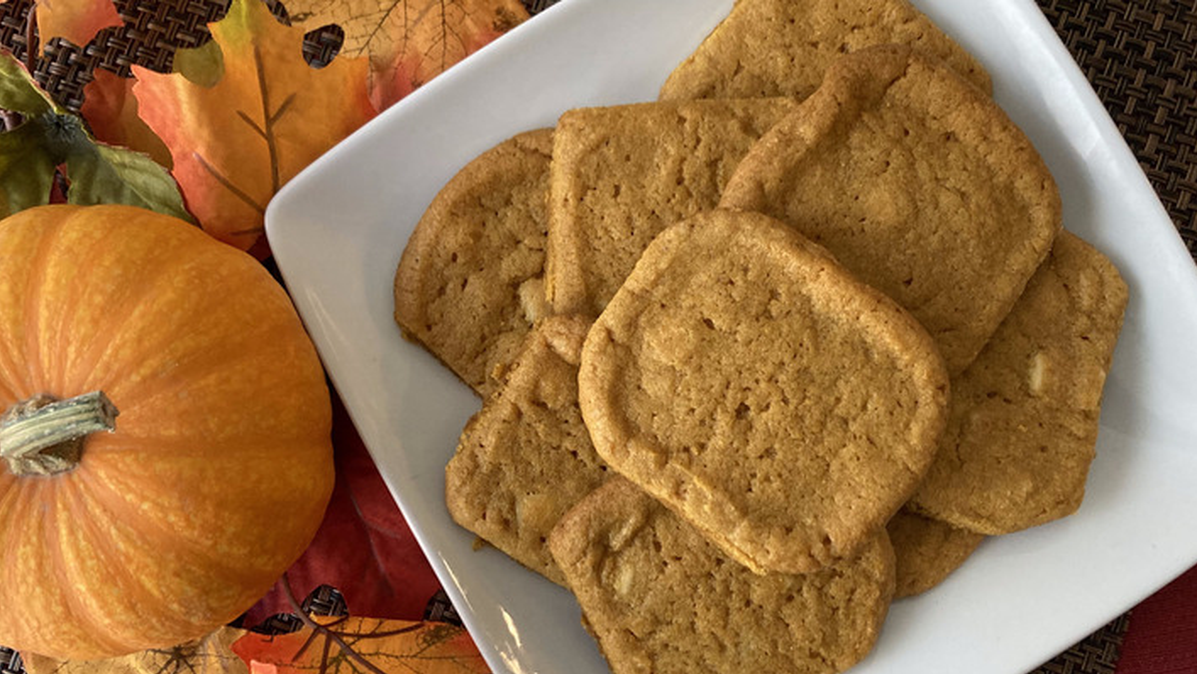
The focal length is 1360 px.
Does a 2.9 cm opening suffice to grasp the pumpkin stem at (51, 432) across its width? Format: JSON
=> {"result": true}
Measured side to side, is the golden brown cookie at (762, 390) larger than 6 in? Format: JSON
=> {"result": false}
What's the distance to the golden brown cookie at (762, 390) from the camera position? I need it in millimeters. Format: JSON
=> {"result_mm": 279}
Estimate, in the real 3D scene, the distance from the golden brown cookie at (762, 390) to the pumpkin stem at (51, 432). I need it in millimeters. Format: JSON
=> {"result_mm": 139}
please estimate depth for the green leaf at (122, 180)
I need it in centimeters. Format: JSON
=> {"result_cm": 30.8}
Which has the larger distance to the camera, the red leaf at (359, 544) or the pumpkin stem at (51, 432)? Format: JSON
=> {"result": "red leaf"}
